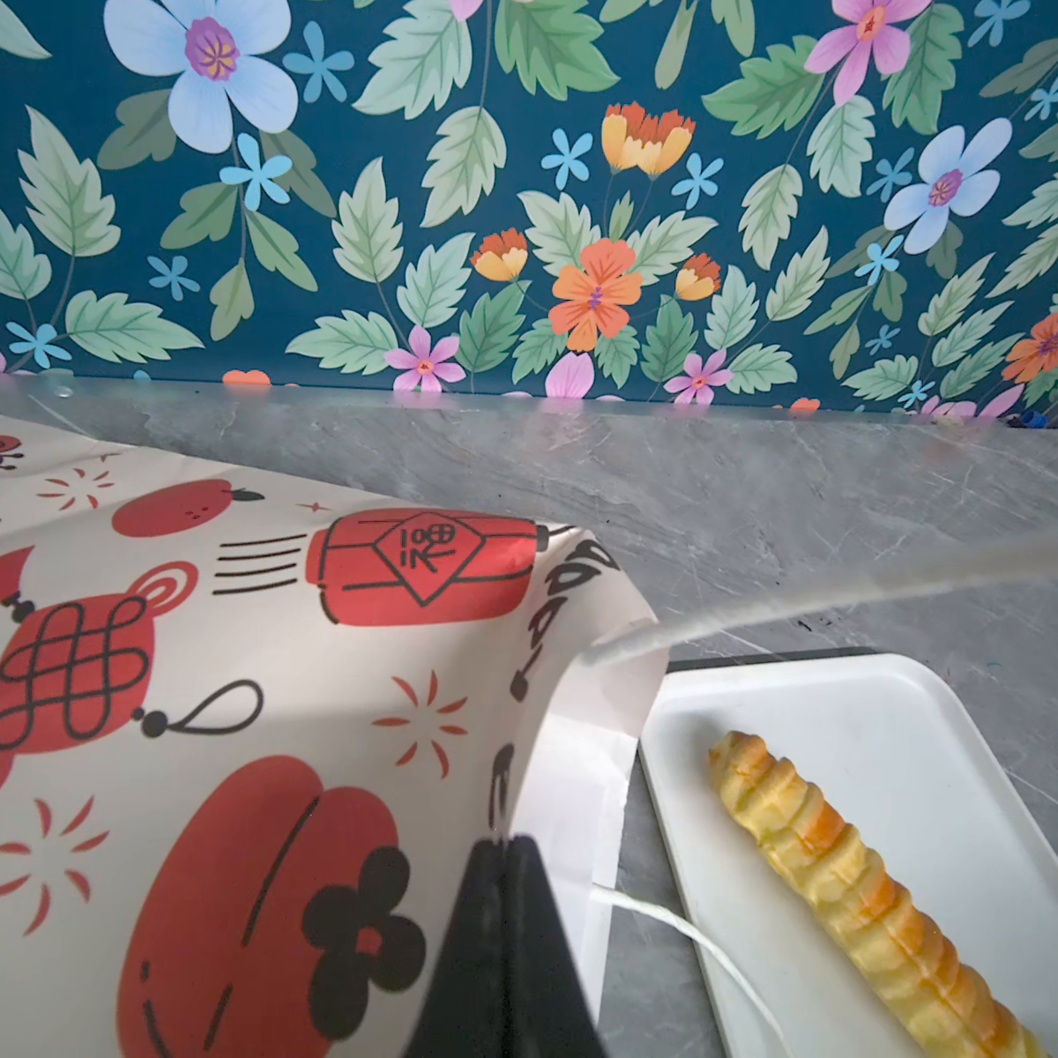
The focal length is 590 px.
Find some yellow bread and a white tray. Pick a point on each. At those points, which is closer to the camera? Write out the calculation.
Yellow bread: at (892, 942), depth ~ 23.5 cm
White tray: at (875, 733), depth ~ 35.1 cm
Depths: 23.5 < 35.1
Answer: yellow bread
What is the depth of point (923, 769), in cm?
34.4
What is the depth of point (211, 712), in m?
0.172
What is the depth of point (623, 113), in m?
0.361
